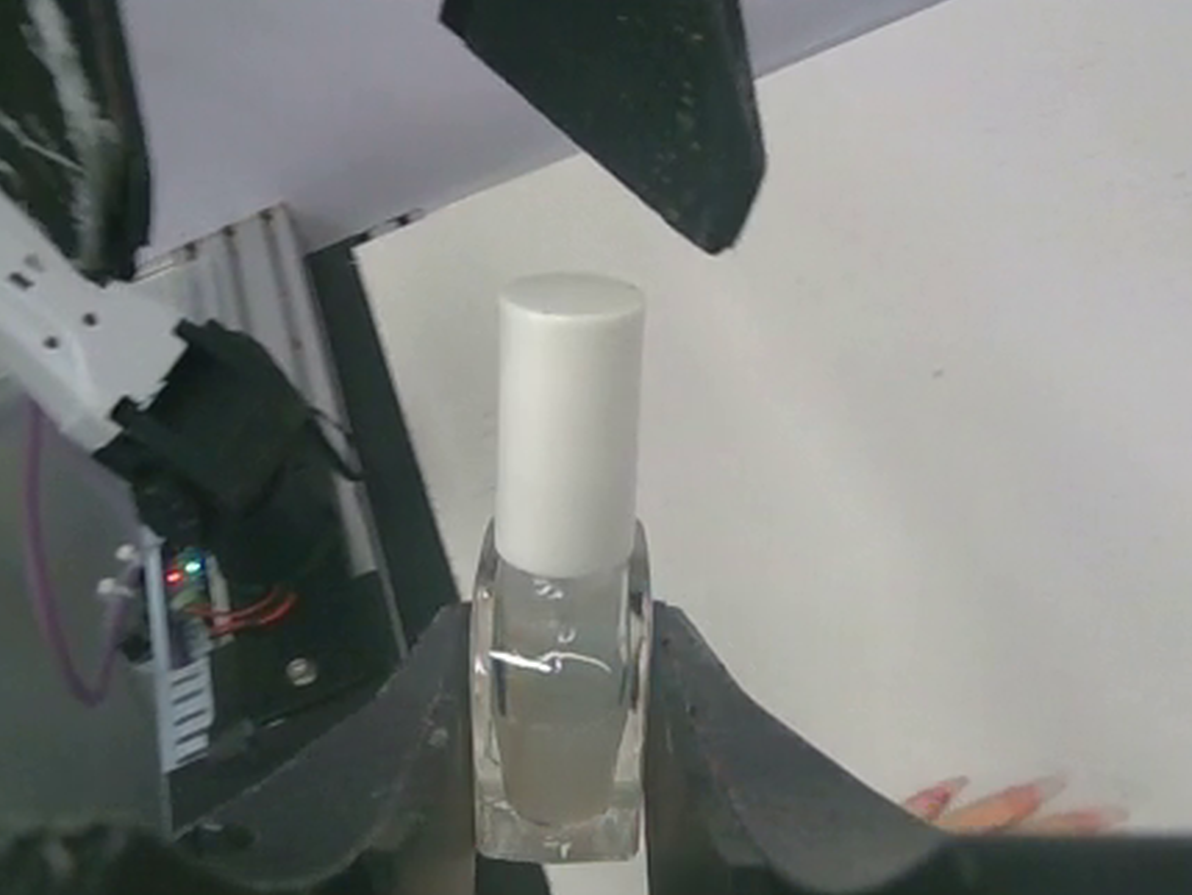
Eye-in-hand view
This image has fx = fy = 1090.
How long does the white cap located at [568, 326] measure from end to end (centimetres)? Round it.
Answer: 3 cm end to end.
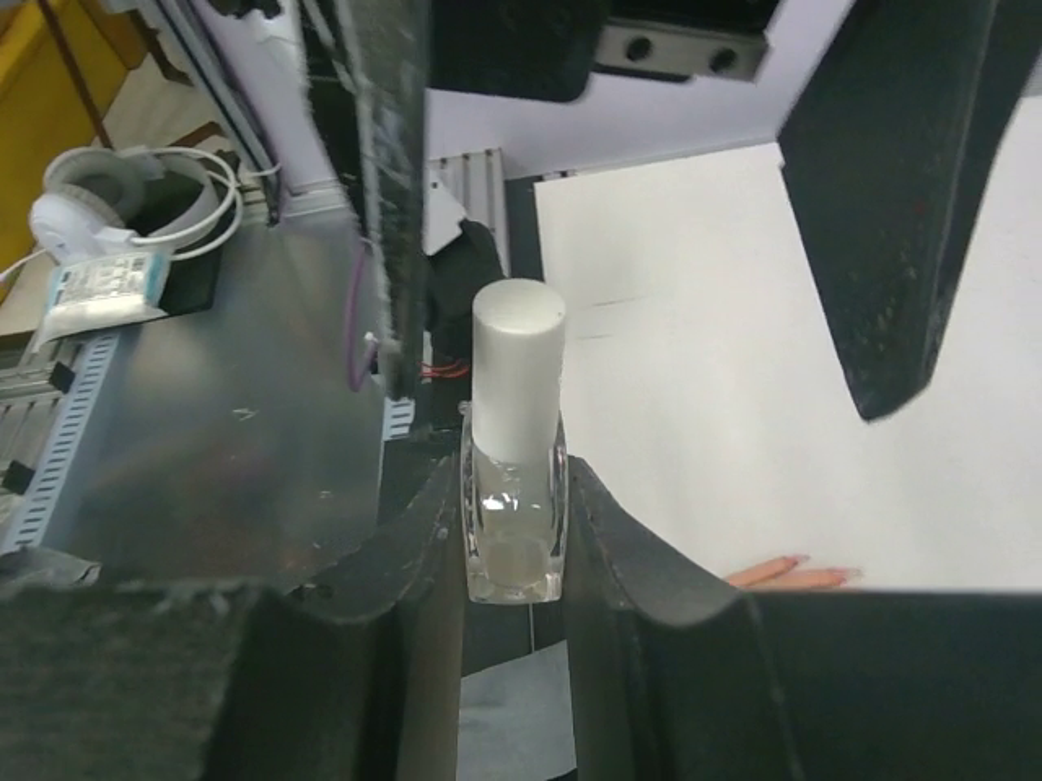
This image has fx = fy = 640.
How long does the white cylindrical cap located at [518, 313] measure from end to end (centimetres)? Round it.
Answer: 3 cm end to end.
